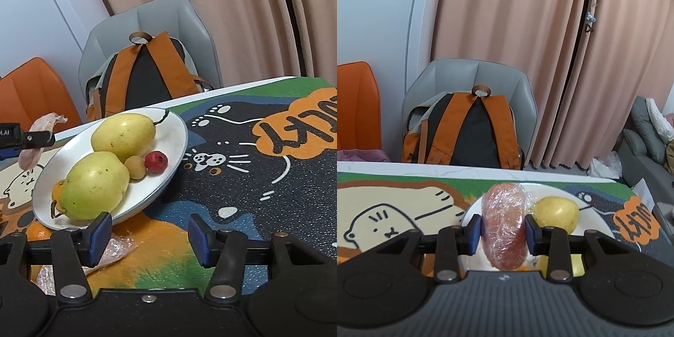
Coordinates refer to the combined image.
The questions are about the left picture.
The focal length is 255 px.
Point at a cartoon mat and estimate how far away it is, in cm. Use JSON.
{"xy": [295, 171], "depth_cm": 21.8}
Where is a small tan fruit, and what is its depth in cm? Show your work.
Position in the image: (135, 167)
Endpoints: (132, 155), (137, 180)
Span in pixels = √((137 - 132)² + (180 - 155)²) = 25 px
Real span ≈ 2.8 cm
Depth = focal length × real span / span in pixels = 255 × 2.8 / 25 = 28.6 cm
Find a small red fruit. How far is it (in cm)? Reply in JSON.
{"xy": [156, 161], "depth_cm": 27.4}
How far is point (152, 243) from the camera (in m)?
0.224
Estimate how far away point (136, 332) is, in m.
0.045
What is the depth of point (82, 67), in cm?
80.2
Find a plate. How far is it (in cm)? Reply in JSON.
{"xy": [176, 136], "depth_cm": 28.9}
